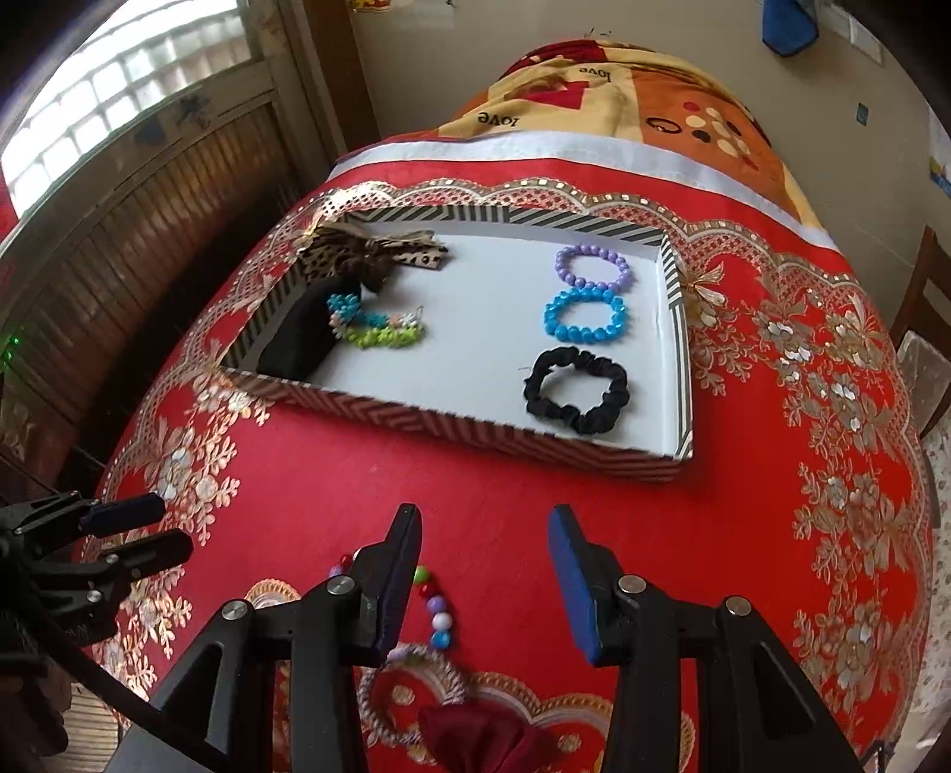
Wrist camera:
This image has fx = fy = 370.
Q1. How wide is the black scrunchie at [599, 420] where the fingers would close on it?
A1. 0.058 m

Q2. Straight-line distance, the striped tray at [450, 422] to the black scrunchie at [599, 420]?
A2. 0.083 m

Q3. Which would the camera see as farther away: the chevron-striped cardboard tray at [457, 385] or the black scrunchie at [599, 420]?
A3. The chevron-striped cardboard tray

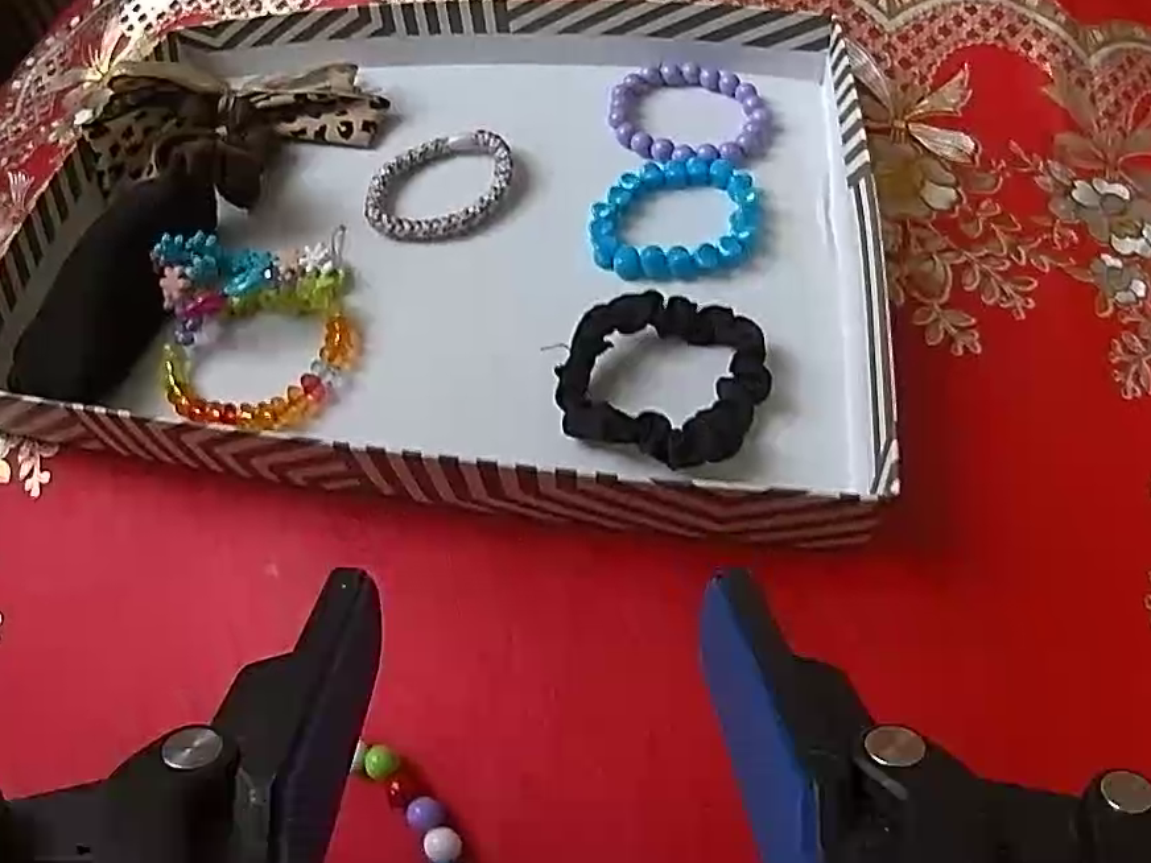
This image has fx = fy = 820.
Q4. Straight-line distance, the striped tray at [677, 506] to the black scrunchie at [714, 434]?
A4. 0.032 m

